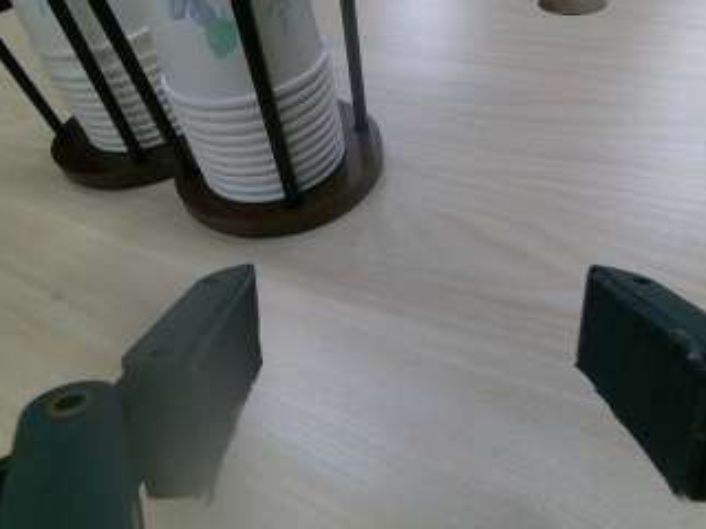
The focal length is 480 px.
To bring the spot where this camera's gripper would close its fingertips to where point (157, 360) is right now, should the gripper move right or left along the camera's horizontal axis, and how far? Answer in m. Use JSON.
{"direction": "left", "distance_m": 0.041}

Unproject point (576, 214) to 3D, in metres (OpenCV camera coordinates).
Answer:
(0.099, -0.022, 0.206)

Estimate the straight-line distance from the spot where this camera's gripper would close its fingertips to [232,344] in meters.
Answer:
0.046

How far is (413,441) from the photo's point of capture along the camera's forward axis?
0.151 metres

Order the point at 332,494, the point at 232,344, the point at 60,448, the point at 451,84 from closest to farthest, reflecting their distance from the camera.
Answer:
the point at 60,448, the point at 232,344, the point at 332,494, the point at 451,84

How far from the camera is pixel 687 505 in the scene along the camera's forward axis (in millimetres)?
127

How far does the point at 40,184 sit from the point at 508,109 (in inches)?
10.68

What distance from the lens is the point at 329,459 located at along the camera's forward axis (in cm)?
15.2

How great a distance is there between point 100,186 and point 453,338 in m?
0.208

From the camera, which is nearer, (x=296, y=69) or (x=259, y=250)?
(x=296, y=69)

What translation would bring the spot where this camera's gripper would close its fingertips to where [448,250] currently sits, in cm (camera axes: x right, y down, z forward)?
(2.7, -1.3, 9.1)

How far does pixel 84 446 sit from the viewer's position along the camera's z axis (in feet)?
0.181

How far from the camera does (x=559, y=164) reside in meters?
0.230

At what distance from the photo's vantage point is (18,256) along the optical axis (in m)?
0.241

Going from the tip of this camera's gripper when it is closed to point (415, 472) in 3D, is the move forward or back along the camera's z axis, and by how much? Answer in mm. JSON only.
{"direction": "forward", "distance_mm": 33}

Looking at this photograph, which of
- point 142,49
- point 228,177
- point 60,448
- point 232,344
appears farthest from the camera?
point 142,49

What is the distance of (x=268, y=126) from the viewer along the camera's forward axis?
188mm

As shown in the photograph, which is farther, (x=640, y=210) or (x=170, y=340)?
(x=640, y=210)

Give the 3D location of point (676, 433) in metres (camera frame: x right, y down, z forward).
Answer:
(0.050, 0.026, 0.072)

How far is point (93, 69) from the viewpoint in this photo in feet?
0.735

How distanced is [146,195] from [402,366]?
173mm

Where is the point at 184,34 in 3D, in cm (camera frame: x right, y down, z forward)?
(-5.9, -8.2, 17.2)

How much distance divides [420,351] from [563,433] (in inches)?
2.10

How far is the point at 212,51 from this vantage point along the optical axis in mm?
173

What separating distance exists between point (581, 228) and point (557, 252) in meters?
0.019

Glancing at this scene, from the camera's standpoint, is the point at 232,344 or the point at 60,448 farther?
the point at 232,344

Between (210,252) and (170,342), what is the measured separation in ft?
0.519
